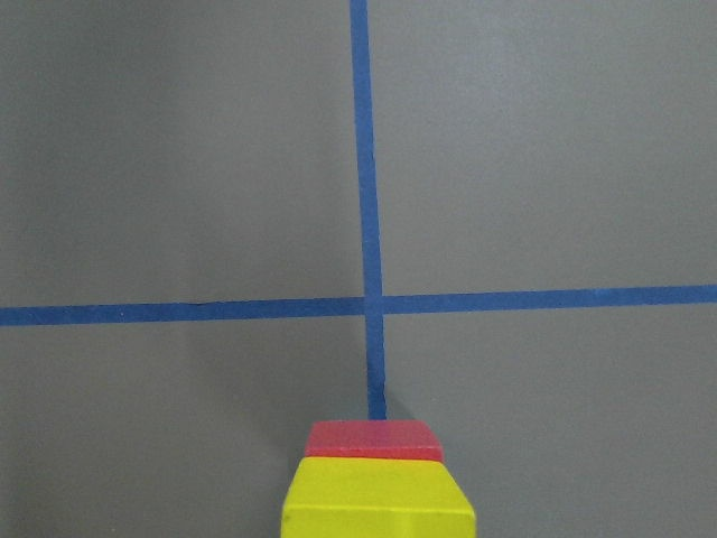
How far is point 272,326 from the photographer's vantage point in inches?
11.22

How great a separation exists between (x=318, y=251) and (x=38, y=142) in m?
0.170

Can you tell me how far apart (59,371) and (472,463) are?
0.750 ft

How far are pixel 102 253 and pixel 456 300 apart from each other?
0.647 feet

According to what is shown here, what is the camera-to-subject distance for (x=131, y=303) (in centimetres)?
28.5

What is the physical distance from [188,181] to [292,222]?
0.206 ft

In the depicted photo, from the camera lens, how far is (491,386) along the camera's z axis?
284mm

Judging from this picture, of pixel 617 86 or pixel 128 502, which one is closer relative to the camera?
pixel 128 502

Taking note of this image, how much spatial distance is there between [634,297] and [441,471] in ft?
0.543

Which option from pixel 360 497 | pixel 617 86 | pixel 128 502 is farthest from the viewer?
pixel 617 86

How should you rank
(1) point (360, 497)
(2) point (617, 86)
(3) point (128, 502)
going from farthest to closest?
(2) point (617, 86)
(3) point (128, 502)
(1) point (360, 497)

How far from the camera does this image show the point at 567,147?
29.5cm

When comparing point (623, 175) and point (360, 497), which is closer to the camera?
point (360, 497)

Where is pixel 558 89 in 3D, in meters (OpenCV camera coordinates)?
(0.114, -0.104, 0.297)

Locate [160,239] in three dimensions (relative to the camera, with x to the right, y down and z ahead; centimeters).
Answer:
(-11.0, -1.8, 28.8)

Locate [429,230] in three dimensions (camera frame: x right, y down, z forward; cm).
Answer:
(4.0, -2.3, 29.0)

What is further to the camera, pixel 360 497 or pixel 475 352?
pixel 475 352

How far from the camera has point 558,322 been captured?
0.941 feet

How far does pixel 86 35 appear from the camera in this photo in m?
0.297

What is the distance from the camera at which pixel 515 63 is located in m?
0.298

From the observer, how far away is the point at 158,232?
0.288 meters

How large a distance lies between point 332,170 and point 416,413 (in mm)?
141

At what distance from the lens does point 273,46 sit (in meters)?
0.298
